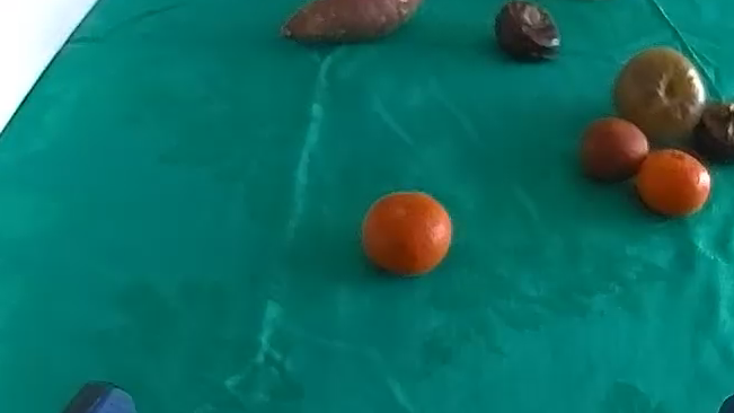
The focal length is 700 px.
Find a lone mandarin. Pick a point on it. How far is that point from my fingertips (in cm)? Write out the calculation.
Where the fingertips would meet: at (423, 373), depth ≈ 13.1 cm
Lone mandarin: at (406, 231), depth ≈ 26.9 cm
Forward = object depth - fingertip depth = 26.9 - 13.1 = 13.8 cm
Right of the fingertips ≈ -0.7 cm
Down from the fingertips ≈ -1.9 cm
Straight-line distance = √(forward² + right² + down²) = √(13.8² + (-0.7)² + (-1.9)²) = 13.9 cm
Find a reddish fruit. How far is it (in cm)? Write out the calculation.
Location: (615, 147)
Edges: (578, 150), (650, 150)
Span in the image = 650 - 578 = 72 px
Physical span ≈ 3.4 cm
Distance from the camera = focal length × physical span / span in the image = 700 × 3.4 / 72 = 33.1 cm
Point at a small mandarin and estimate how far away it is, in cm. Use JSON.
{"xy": [671, 181], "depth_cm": 30.5}
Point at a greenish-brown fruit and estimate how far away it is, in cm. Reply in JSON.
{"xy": [660, 94], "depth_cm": 33.7}
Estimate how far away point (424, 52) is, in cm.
42.5
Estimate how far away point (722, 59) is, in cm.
44.7
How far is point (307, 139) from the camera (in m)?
0.349
